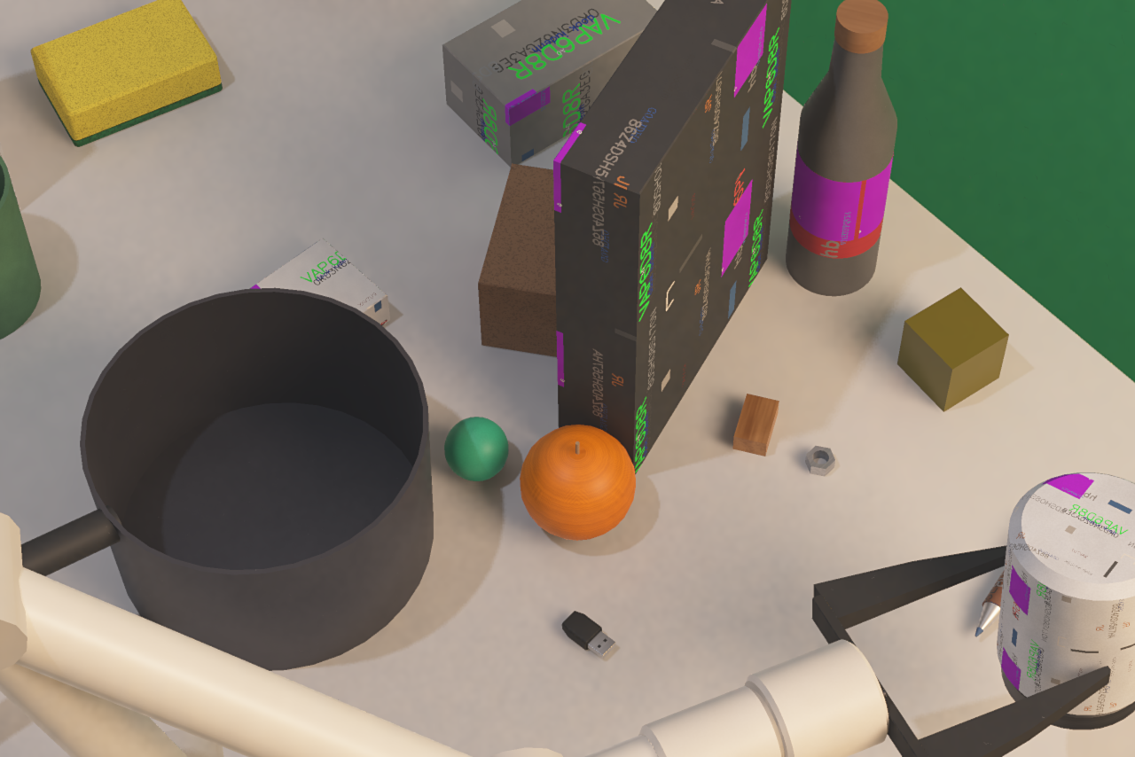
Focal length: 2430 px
lens-to-point at (962, 675) distance ... 1.43 metres
the jar at (1071, 594) depth ... 1.20 metres
distance camera to the block at (952, 349) ... 1.51 metres
